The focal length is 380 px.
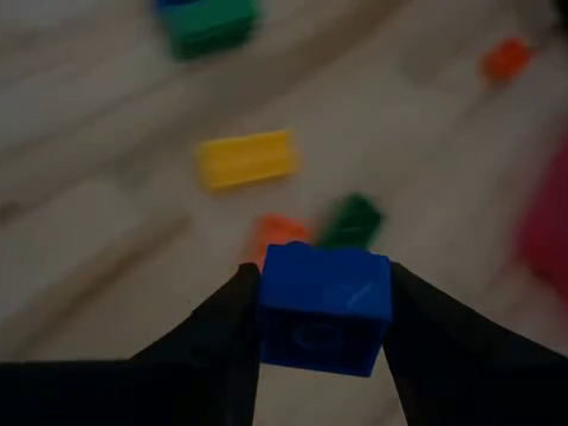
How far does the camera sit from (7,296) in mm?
216

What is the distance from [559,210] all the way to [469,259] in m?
0.10

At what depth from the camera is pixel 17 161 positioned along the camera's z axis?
0.751 feet

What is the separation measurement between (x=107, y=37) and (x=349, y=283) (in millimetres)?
257

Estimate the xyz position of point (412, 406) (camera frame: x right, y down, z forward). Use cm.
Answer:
(2.7, 4.1, 8.0)

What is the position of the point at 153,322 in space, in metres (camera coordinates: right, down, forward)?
(-0.083, 0.069, 0.242)

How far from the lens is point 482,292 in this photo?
0.35m

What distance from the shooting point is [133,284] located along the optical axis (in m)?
0.24

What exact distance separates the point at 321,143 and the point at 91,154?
0.17 m

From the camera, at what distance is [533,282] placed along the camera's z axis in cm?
37.6

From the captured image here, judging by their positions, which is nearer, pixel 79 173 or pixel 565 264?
pixel 79 173

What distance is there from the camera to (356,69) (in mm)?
336

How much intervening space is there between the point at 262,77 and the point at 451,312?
26.3 centimetres

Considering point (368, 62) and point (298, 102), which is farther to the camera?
point (368, 62)

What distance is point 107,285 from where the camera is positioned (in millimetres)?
236

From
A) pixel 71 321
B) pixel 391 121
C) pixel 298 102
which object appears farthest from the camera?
pixel 391 121

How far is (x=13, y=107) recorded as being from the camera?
233 millimetres

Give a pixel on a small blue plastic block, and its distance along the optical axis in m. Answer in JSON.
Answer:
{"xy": [323, 309], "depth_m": 0.086}
